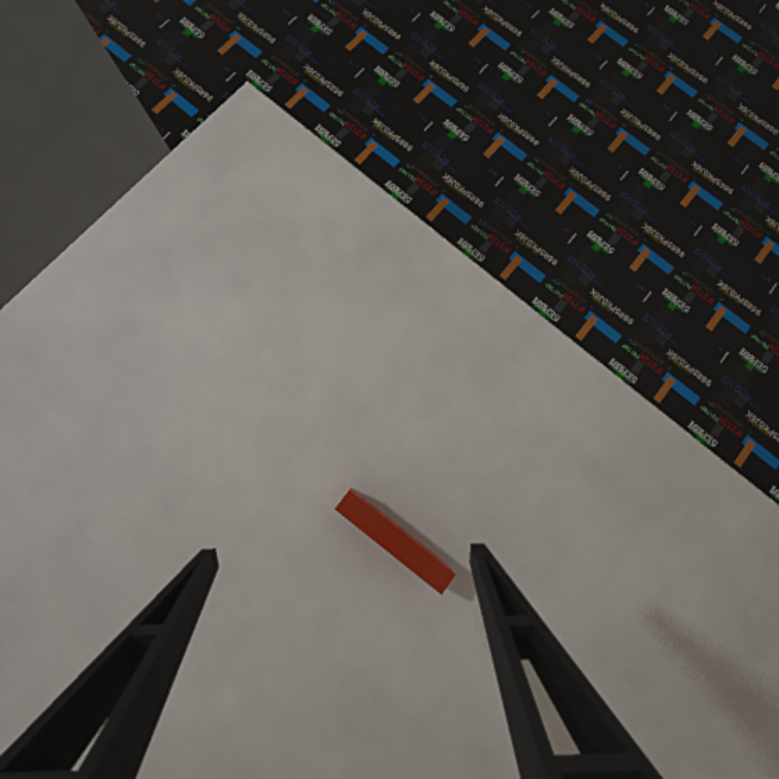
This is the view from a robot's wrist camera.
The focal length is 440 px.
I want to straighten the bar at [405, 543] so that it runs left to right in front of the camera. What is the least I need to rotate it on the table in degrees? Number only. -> 38
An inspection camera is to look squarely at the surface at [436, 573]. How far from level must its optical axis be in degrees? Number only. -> 90
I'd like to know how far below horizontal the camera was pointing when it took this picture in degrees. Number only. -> 80
